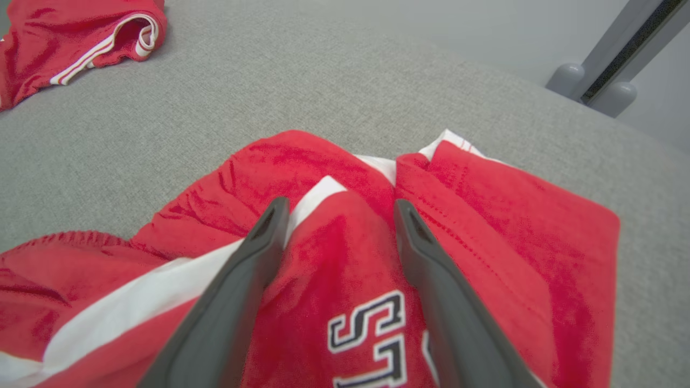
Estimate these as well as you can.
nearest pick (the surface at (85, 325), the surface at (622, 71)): The surface at (85, 325)
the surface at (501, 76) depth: 23 cm
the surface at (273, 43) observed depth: 26 cm
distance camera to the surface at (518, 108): 21 cm
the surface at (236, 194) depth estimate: 13 cm
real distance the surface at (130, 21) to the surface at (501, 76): 35 cm
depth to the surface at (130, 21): 25 cm
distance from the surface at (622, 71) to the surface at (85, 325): 63 cm
